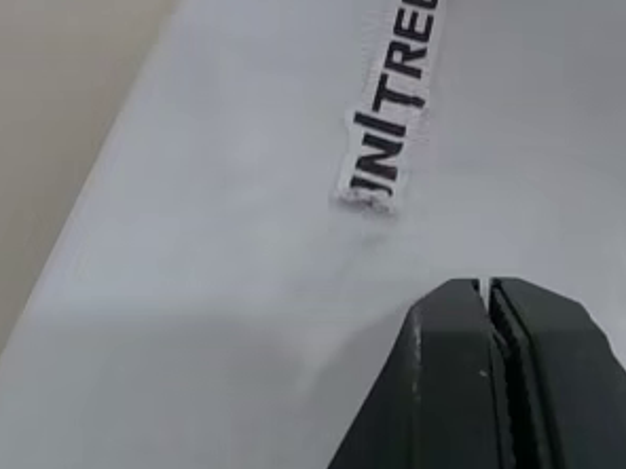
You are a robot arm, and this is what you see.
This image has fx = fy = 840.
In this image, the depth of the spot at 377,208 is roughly 0.112 m.
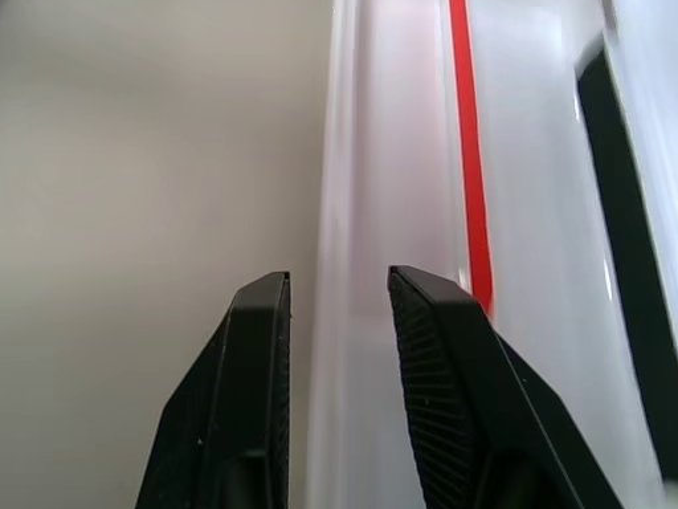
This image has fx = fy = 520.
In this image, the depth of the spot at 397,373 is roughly 0.124 m.
